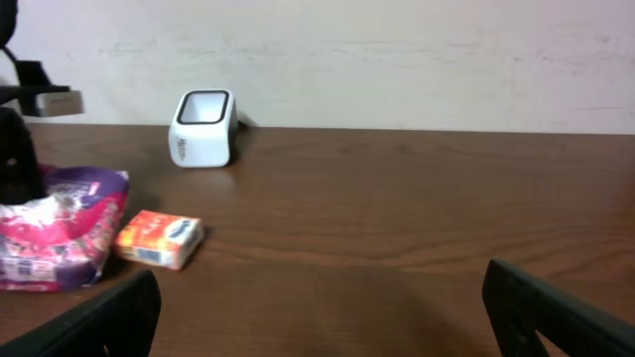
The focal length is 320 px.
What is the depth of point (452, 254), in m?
0.326
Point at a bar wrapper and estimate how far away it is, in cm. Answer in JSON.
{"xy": [160, 238], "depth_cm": 31.2}
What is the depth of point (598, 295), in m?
0.280
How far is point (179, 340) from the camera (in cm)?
25.2
